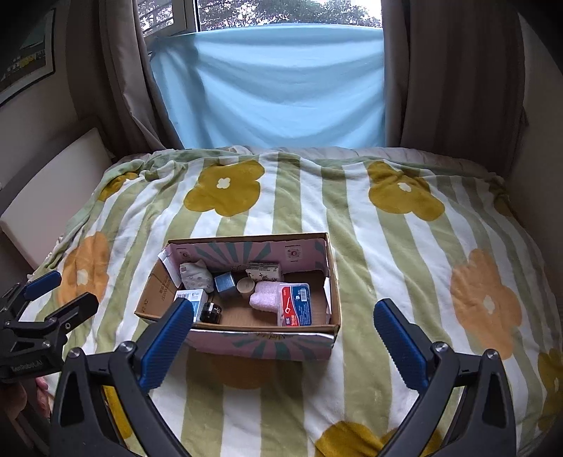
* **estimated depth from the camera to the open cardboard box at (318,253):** 35.6cm.
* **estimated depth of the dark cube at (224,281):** 36.1cm.
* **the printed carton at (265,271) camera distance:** 35.6cm.
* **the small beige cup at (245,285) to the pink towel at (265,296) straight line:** 4.5cm.
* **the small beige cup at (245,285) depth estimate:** 36.1cm.
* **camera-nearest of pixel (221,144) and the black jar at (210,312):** The black jar at (210,312).
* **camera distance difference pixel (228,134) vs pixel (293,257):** 54.2cm.
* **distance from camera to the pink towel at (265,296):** 33.4cm.
